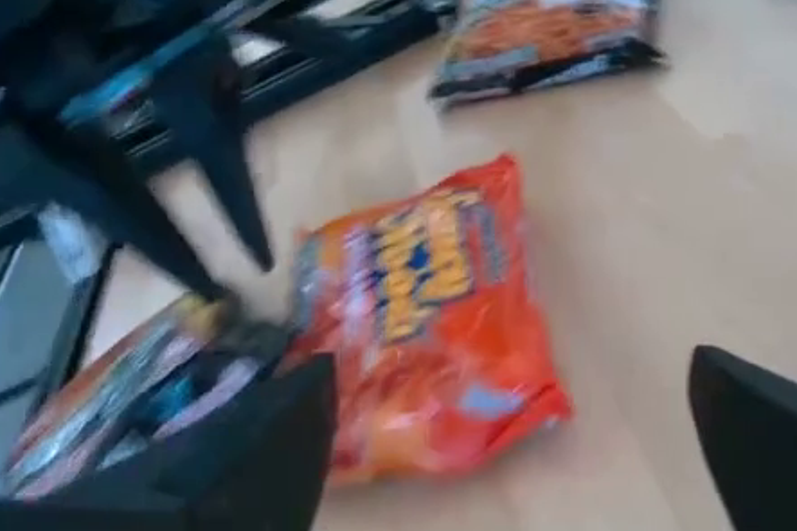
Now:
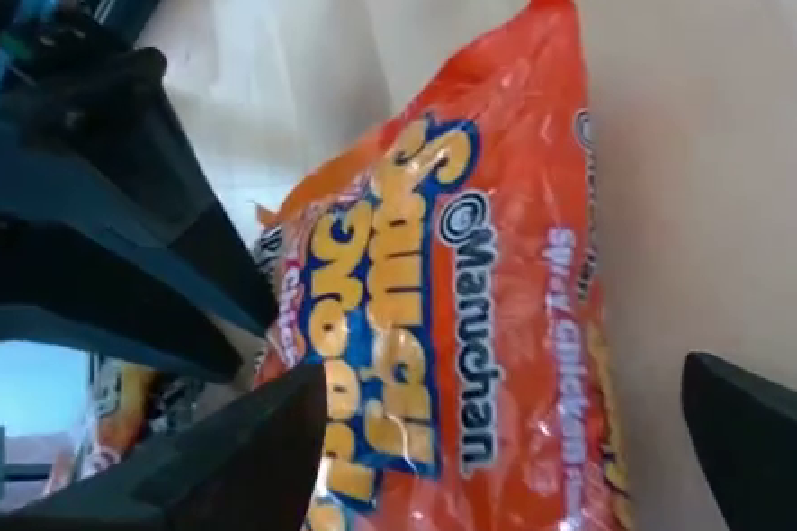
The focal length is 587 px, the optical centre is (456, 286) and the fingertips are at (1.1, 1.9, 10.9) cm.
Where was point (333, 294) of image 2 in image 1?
[394, 244]
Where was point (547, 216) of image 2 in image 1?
[515, 219]
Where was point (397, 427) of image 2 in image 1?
[446, 286]
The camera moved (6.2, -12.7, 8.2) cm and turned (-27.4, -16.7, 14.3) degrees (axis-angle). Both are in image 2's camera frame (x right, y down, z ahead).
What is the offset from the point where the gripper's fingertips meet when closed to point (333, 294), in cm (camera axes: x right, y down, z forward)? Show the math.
Same point in image 1: (394, 244)
Lens distortion: small
Corrected for the turn = (394, 244) rotated by (27.4, 16.7, -14.3) degrees = (522, -77)
Parallax in y = -77 - 294 = -371 px
Pixels from centre = -77 - 286 = -363 px
Depth = (focal length × move down - pixels from centre × move ahead) / parallax = (587 × (-12.7) - (-363) × 8.2) / (-371) = (-7454.9 - (-2976.6)) / (-371) = -4478.3 / (-371) = 12.1 cm
Right of the camera = (x - centre x) × depth / focal length = (333 - 456) × 12.1 / 587 = -2.5 cm
Down from the camera = (y - centre y) × depth / focal length = (294 - 286) × 12.1 / 587 = 0.2 cm
Offset = (right, down, depth) - fingertips = (-2.5, 0.2, 12.1) - (1.1, 1.9, 10.9) = (-3.6, -1.7, 1.2) cm
Between the fingers? no
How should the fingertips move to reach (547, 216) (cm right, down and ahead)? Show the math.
Same point in image 1: (515, 219)
Lens distortion: small
Corrected for the turn = (515, 219) rotated by (27.4, 16.7, -14.3) degrees = (666, -172)
Parallax in y = -172 - 216 = -388 px
Pixels from centre = -172 - 286 = -458 px
Depth = (focal length × move down - pixels from centre × move ahead) / parallax = (587 × (-12.7) - (-458) × 8.2) / (-388) = (-7454.9 - (-3755.6)) / (-388) = -3699.3 / (-388) = 9.5 cm
Right of the camera = (x - centre x) × depth / focal length = (547 - 456) × 9.5 / 587 = 1.5 cm
Down from the camera = (y - centre y) × depth / focal length = (216 - 286) × 9.5 / 587 = -1.1 cm
Offset = (right, down, depth) - fingertips = (1.5, -1.1, 9.5) - (1.1, 1.9, 10.9) = (0.4, -3.0, -1.4) cm
Between the fingers? no
